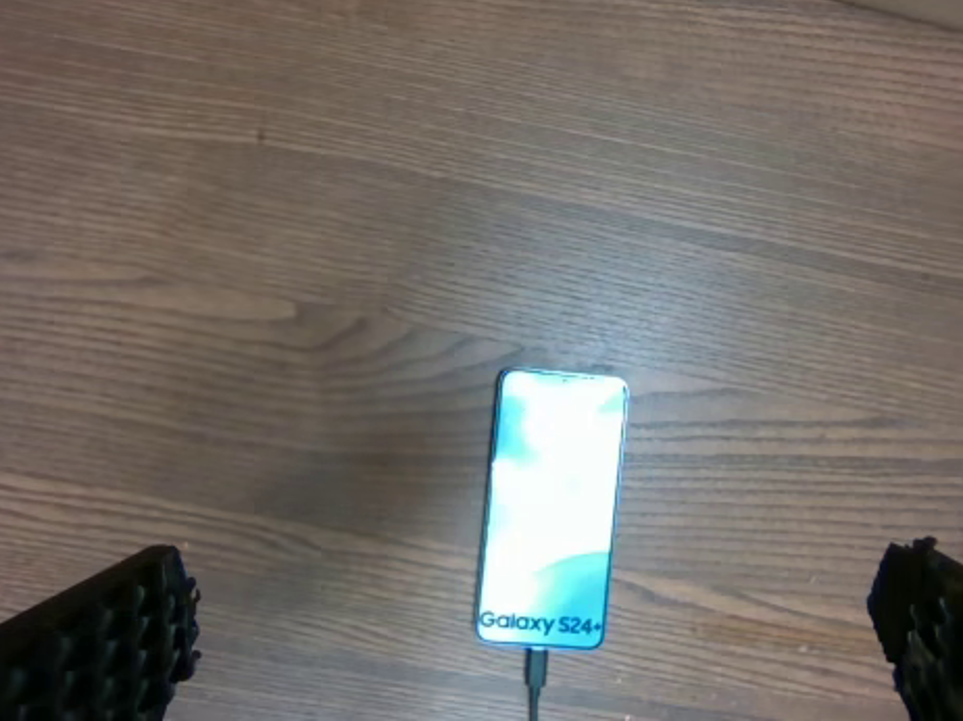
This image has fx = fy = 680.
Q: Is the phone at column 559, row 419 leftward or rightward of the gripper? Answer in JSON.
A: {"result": "right"}
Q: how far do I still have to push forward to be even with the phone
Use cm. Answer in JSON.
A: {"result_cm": 26.3}
